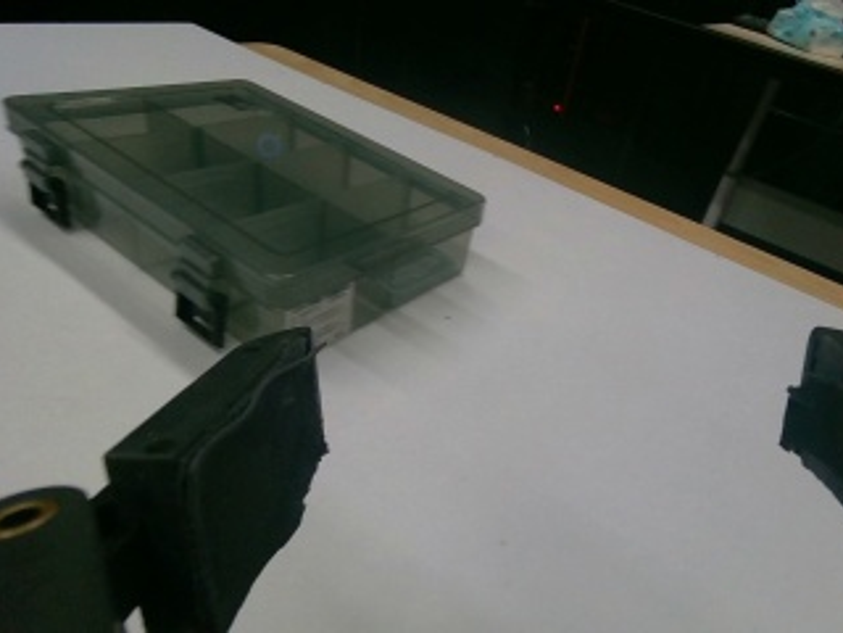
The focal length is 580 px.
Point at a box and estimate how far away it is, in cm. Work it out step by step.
Position in the image: (238, 167)
Edges: (6, 102), (410, 300)
Apparent size = sqrt((410 - 6)^2 + (300 - 102)^2) = 450 px
Actual size ≈ 21.2 cm
Distance = focal length * actual size / apparent size = 580 * 21.2 / 450 = 27.3 cm
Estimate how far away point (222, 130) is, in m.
0.319
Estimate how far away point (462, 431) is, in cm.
22.7
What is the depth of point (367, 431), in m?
0.216
